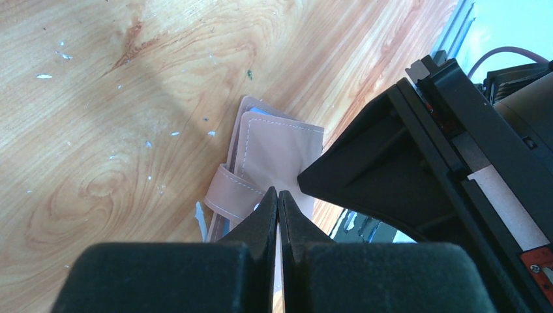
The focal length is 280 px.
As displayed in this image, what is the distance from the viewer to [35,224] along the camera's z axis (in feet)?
0.351

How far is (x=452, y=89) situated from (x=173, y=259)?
0.110 metres

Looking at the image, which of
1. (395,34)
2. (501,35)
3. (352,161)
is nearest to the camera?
(352,161)

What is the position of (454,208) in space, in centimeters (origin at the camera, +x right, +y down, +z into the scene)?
(6.6, 1.9, 10.7)

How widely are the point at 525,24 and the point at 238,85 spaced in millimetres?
610

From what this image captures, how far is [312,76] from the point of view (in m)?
0.213

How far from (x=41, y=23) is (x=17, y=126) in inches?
1.53

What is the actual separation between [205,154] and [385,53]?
0.228 m

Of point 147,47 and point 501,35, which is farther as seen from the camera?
point 501,35

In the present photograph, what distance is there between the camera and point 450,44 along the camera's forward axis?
44.1 centimetres

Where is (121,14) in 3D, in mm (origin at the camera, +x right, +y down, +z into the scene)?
(-69, -63, 120)

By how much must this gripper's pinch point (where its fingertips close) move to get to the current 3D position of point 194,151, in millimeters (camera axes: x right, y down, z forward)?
(-46, -23, 1)

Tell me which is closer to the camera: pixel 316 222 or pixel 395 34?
pixel 316 222

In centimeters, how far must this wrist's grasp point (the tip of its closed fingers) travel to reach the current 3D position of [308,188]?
2.6

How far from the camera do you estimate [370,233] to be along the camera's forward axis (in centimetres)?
30.5

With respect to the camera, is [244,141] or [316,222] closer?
[244,141]

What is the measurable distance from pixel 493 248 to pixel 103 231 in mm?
152

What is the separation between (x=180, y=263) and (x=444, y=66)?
0.113m

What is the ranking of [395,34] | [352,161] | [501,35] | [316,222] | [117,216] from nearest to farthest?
1. [117,216]
2. [352,161]
3. [316,222]
4. [395,34]
5. [501,35]

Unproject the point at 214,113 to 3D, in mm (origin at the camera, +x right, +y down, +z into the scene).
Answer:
(-37, -25, 157)

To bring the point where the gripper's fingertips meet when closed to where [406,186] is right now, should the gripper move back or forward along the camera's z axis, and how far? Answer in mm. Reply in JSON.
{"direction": "back", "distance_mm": 25}

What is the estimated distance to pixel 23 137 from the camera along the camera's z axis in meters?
0.102

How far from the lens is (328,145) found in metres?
0.237

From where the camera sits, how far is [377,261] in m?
0.033

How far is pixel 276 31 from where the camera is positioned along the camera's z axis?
0.601ft

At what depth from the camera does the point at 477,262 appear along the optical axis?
0.319ft

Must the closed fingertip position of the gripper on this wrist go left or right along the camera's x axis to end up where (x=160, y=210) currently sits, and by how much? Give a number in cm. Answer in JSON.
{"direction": "left", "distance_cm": 6.0}
